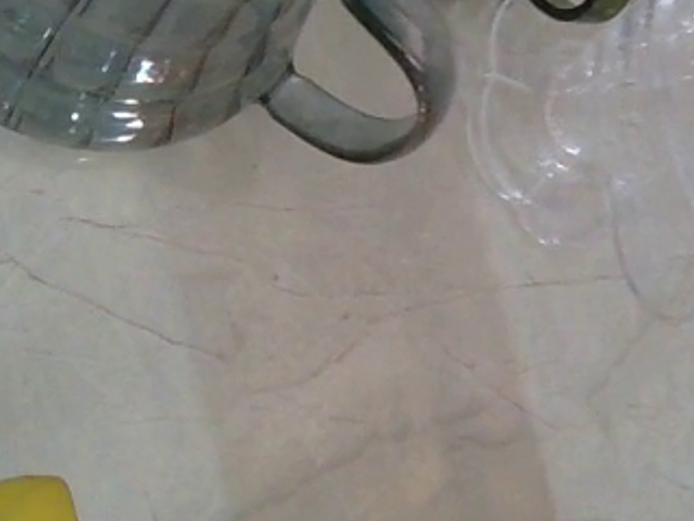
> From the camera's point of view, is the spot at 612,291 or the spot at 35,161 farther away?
The spot at 612,291.
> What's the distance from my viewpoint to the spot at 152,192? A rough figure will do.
0.22 metres.
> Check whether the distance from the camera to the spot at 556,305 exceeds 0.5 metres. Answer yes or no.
No.
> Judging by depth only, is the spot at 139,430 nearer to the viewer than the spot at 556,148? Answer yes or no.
Yes.
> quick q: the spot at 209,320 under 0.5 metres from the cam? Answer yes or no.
Yes.
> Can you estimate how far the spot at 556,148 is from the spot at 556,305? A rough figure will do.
0.06 metres.
